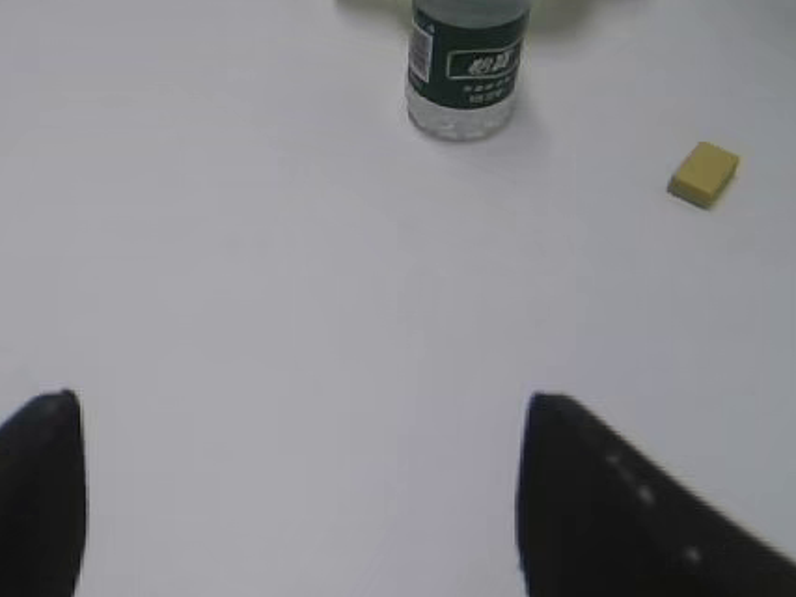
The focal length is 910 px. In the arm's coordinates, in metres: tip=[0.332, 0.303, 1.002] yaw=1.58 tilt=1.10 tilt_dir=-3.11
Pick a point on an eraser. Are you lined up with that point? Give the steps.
Eraser: pixel (705, 172)
Spot straight below the gripper: below the image
Gap right in the image ≈ 0.197 m
Gap up in the image ≈ 0.264 m
Image right, in the arm's axes = (cos(yaw), sin(yaw)) = (cos(1.58), sin(1.58)) = (-0.009, 1.000)
Image up, in the arm's axes = (-sin(yaw), cos(yaw)) = (-1.000, -0.009)
Move = gap right * image right + gap up * image up = 0.197 * (-0.009, 1.000) + 0.264 * (-1.000, -0.009) = (-0.266, 0.195) m
Goal = tip + move = (0.332, 0.303) + (-0.266, 0.195) = (0.066, 0.498) m
Distance to move = sqrt((-0.266)^2 + 0.195^2) = 0.330 m
Lined up (within 0.02 m)? 0.330 >= 0.02, so no
